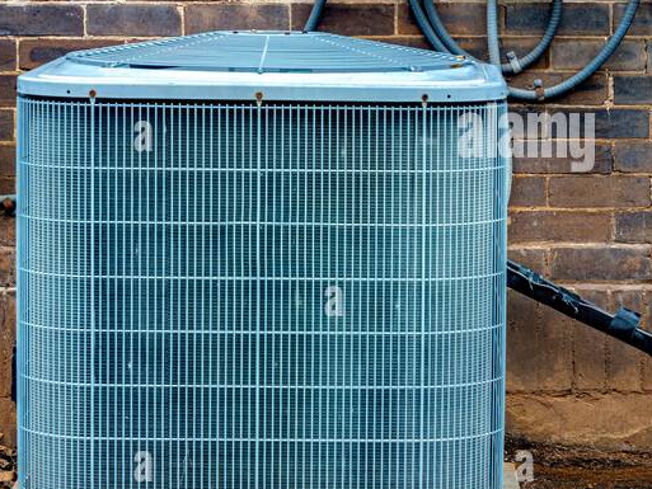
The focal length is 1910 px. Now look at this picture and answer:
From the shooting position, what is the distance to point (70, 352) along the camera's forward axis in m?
4.95

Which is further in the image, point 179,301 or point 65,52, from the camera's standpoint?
point 65,52

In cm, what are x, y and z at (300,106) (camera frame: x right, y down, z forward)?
(-6, -35, 478)

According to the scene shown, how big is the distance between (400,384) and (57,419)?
0.89 metres

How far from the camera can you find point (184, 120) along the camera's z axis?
481 cm

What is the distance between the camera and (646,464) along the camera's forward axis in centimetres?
633

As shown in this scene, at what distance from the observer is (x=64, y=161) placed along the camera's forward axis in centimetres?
488

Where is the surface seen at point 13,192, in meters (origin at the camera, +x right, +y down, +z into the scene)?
(-1.04, -0.18, 6.51)

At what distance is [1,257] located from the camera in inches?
257

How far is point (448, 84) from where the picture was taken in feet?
15.8

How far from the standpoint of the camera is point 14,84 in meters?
6.57

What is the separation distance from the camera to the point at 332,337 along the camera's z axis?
4856mm

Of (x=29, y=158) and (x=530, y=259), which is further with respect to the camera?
(x=530, y=259)

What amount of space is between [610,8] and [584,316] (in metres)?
1.17

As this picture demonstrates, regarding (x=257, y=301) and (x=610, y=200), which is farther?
(x=610, y=200)

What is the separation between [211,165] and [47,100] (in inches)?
17.6

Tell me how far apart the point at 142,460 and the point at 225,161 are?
0.80m

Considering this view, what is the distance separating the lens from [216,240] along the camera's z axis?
4841mm

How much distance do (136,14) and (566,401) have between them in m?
1.93

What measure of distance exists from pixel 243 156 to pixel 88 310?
22.1 inches

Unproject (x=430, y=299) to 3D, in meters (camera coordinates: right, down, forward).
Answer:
(0.26, 0.14, 4.85)
